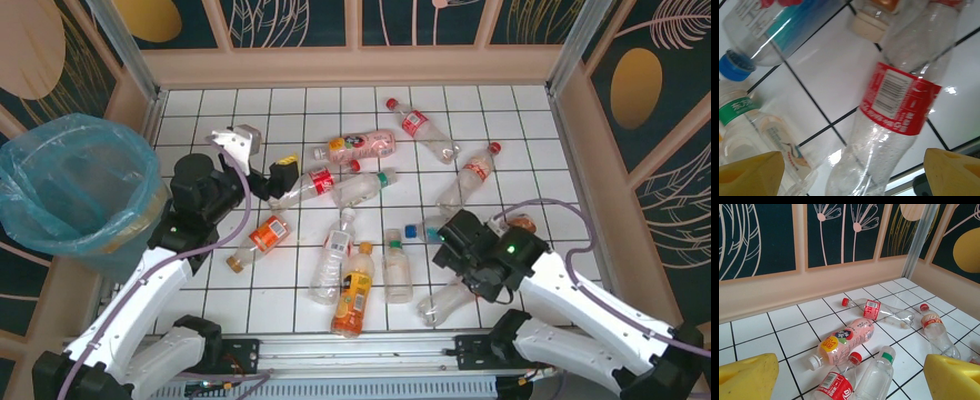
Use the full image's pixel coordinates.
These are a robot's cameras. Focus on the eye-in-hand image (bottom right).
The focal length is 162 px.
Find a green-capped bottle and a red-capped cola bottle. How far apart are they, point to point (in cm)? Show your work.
Green-capped bottle: pixel (876, 373), depth ≈ 34.1 cm
Red-capped cola bottle: pixel (835, 383), depth ≈ 30.2 cm
Offset in the image plane ≈ 8.3 cm
Depth offset = 34.1 - 30.2 = 3.9 cm
Distance = √(offset in the image plane² + depth offset²) = √(8.3² + 3.9²) = 9.2 cm
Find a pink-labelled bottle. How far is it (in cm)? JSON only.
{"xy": [845, 340], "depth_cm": 38.9}
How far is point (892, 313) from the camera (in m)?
0.54
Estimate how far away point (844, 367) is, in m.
0.37
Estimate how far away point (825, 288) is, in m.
0.66
